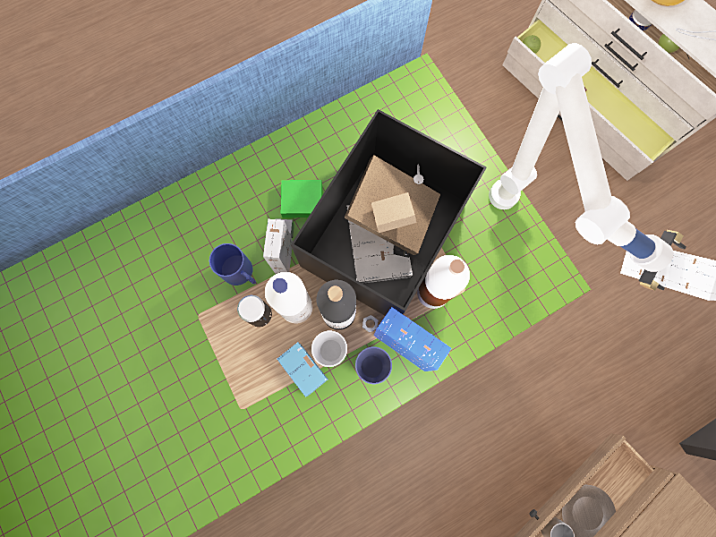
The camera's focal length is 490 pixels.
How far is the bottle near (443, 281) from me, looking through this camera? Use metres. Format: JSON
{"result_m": 1.07}
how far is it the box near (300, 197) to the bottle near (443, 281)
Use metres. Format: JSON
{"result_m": 0.49}
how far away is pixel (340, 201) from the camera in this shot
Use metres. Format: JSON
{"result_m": 1.34}
